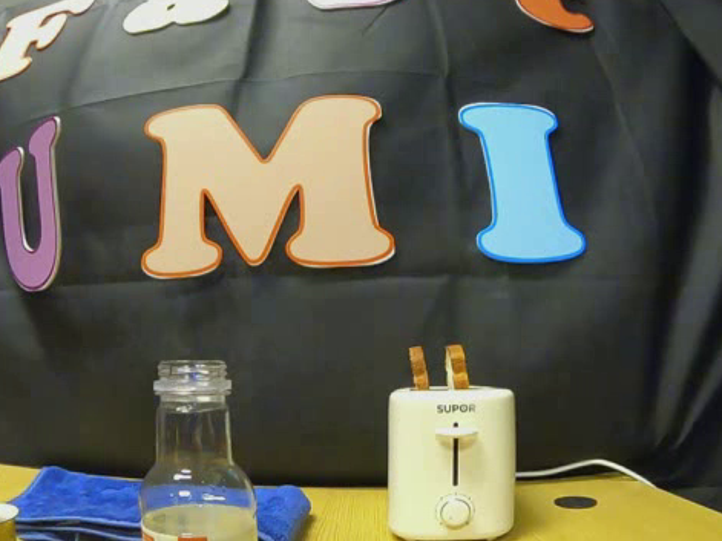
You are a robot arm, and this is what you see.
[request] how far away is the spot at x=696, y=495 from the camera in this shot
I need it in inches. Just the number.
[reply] 22
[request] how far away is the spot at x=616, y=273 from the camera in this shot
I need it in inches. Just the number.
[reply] 26
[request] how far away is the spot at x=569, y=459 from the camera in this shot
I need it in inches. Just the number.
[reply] 25
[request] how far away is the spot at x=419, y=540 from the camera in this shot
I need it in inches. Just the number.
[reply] 16
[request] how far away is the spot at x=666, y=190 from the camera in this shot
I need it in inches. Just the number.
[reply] 27
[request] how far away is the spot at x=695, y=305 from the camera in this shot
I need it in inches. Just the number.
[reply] 25
